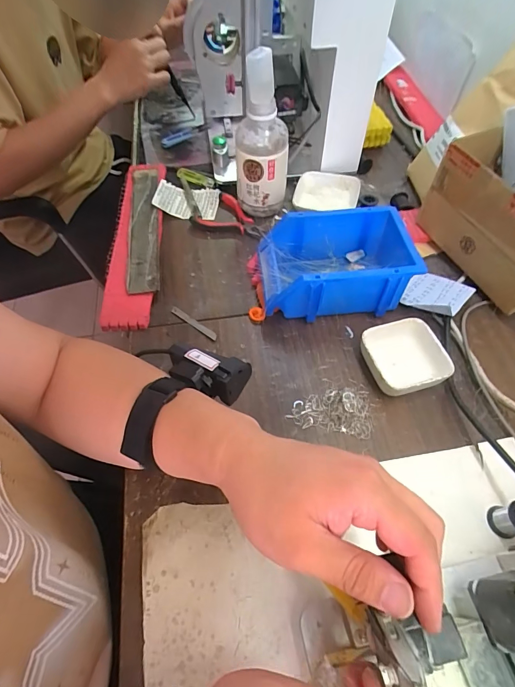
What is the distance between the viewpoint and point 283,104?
0.634 meters

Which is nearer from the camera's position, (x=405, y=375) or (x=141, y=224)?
(x=405, y=375)

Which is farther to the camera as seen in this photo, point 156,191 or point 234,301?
point 156,191

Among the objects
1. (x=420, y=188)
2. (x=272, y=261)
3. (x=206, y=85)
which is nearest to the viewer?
(x=272, y=261)

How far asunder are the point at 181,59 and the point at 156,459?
0.942 m

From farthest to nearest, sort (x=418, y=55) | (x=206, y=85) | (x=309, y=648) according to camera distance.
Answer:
(x=418, y=55) → (x=206, y=85) → (x=309, y=648)

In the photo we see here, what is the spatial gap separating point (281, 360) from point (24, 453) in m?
0.273

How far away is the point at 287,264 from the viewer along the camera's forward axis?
52.5 centimetres

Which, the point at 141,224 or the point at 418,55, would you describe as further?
the point at 418,55

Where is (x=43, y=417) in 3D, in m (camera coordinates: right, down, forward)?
(-0.189, 0.066, 0.323)

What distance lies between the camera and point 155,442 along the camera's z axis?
0.279 meters

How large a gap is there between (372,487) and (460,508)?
0.210m

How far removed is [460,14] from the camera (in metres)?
0.675

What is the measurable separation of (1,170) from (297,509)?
665mm

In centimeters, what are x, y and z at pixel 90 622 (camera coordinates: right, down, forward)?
(-14.2, 23.6, 30.8)

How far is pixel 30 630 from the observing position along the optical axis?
0.263 m

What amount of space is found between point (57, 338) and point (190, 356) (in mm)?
122

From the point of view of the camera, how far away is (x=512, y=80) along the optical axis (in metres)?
0.483

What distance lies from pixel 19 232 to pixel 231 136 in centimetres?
48.1

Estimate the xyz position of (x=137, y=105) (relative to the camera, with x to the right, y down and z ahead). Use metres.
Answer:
(-0.245, -0.485, 0.753)

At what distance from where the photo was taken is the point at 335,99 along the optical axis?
712 millimetres

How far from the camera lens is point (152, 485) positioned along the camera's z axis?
1.187 feet

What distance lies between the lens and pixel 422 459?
375mm
